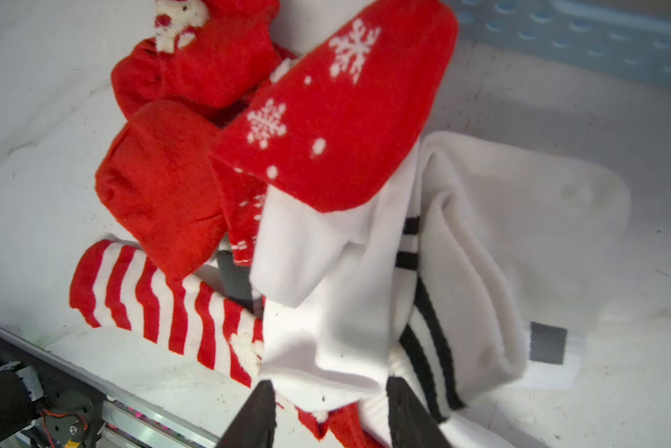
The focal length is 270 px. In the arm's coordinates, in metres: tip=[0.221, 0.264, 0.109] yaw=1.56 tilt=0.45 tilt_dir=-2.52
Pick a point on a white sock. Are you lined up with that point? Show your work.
White sock: pixel (327, 339)
Going straight down, the gripper lands at: (346, 358)
Offset right in the image ≈ -0.009 m
Offset up in the image ≈ 0.006 m
Image right, in the arm's axes = (cos(yaw), sin(yaw)) = (cos(1.56), sin(1.56)) = (0.011, 1.000)
Image up, in the arm's axes = (-sin(yaw), cos(yaw)) = (-1.000, 0.011)
Move = offset right × image right + offset up × image up = -0.009 × (0.011, 1.000) + 0.006 × (-1.000, 0.011) = (-0.006, -0.009) m
Target = tip + move = (0.221, 0.264) + (-0.006, -0.009) = (0.215, 0.255) m
Distance to move = √((-0.006)² + (-0.009)²) = 0.011 m
Lined up (within 0.02 m)? 0.011 < 0.02, so yes
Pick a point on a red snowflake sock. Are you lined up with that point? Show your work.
Red snowflake sock: pixel (327, 130)
Going straight down, the gripper lands at: (346, 358)
Offset right in the image ≈ -0.004 m
Offset up in the image ≈ 0.084 m
Image right, in the arm's axes = (cos(yaw), sin(yaw)) = (cos(1.56), sin(1.56)) = (0.011, 1.000)
Image up, in the arm's axes = (-sin(yaw), cos(yaw)) = (-1.000, 0.011)
Move = offset right × image right + offset up × image up = -0.004 × (0.011, 1.000) + 0.084 × (-1.000, 0.011) = (-0.084, -0.003) m
Target = tip + move = (0.221, 0.264) + (-0.084, -0.003) = (0.137, 0.261) m
Distance to move = √((-0.084)² + (-0.003)²) = 0.084 m
Lined up (within 0.02 m)? 0.084 ≥ 0.02, so no
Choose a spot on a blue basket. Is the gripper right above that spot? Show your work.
Blue basket: pixel (616, 51)
Going straight down, the gripper lands at: (346, 358)
Offset right in the image ≈ 0.108 m
Offset up in the image ≈ 0.123 m
Image right, in the arm's axes = (cos(yaw), sin(yaw)) = (cos(1.56), sin(1.56)) = (0.011, 1.000)
Image up, in the arm's axes = (-sin(yaw), cos(yaw)) = (-1.000, 0.011)
Move = offset right × image right + offset up × image up = 0.108 × (0.011, 1.000) + 0.123 × (-1.000, 0.011) = (-0.122, 0.109) m
Target = tip + move = (0.221, 0.264) + (-0.122, 0.109) = (0.099, 0.373) m
Distance to move = √((-0.122)² + 0.109²) = 0.164 m
Lined up (within 0.02 m)? 0.164 ≥ 0.02, so no
